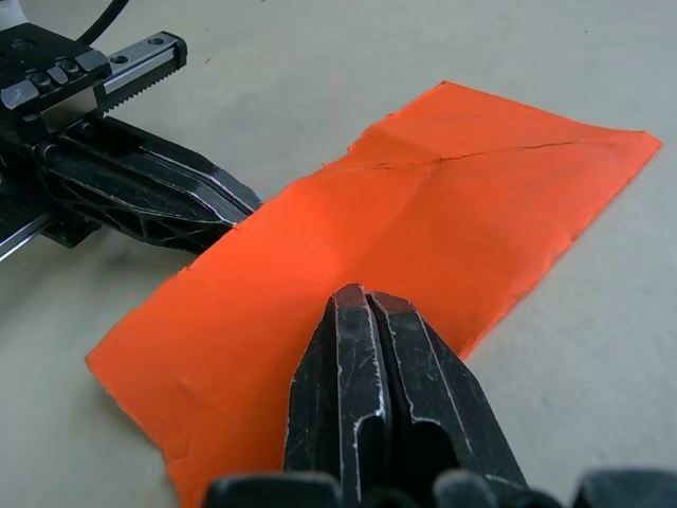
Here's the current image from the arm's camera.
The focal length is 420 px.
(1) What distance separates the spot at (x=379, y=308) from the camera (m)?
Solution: I'd estimate 0.080 m.
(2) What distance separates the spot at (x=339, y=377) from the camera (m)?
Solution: I'd estimate 0.063 m.
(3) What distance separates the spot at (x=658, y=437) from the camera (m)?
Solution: I'd estimate 0.079 m.
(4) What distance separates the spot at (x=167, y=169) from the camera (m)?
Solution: I'd estimate 0.126 m.
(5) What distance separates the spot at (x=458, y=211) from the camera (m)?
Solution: I'd estimate 0.114 m.
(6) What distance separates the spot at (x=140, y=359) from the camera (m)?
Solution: I'd estimate 0.104 m.
